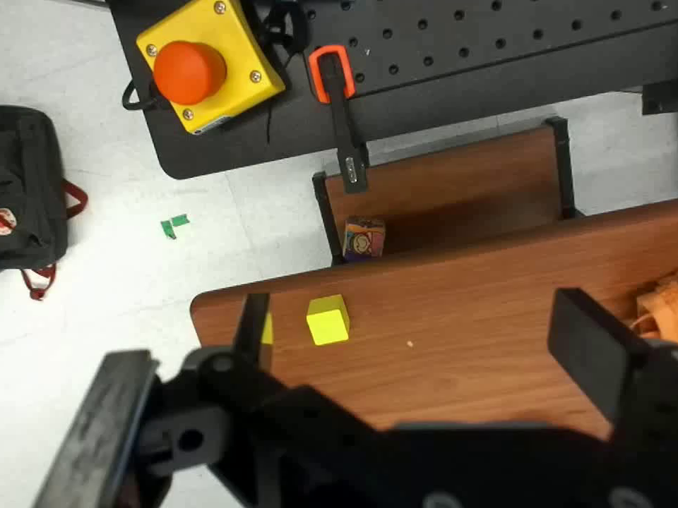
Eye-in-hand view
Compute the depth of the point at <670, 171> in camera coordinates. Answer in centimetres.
113.2
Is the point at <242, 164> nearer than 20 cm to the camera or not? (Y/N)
N
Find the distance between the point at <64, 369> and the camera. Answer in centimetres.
145.7
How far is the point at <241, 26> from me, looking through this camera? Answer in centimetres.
36.5
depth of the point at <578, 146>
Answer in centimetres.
113.3
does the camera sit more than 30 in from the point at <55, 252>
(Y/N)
Y
